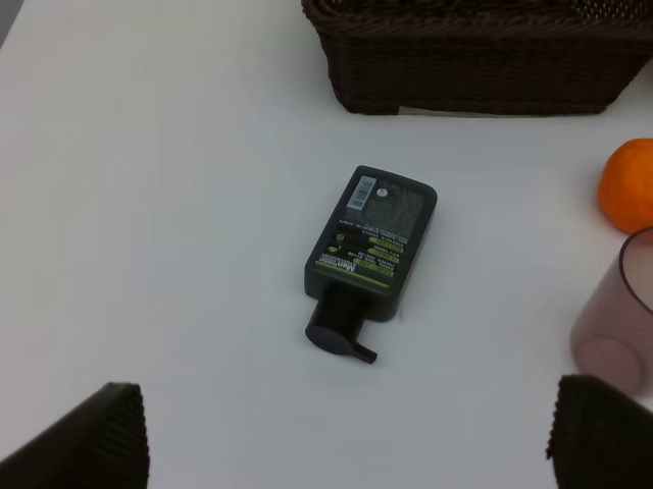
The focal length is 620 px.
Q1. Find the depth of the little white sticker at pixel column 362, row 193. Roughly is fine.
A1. approximately 17in

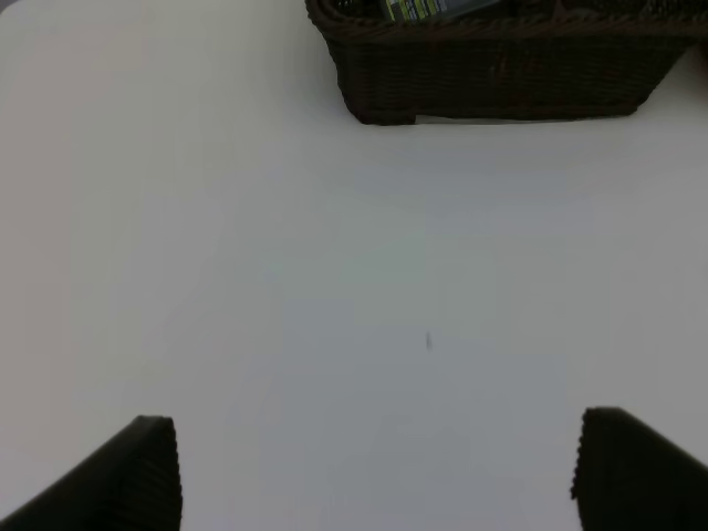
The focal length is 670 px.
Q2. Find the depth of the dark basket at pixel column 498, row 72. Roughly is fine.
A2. approximately 19in

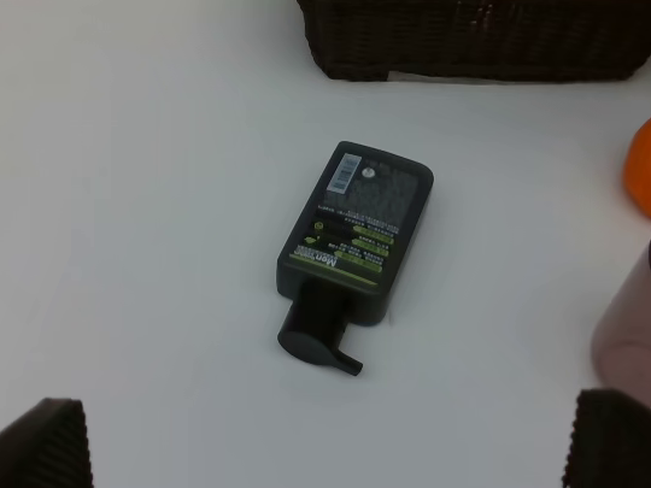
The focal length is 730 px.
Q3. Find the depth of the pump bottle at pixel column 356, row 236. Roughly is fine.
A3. approximately 16in

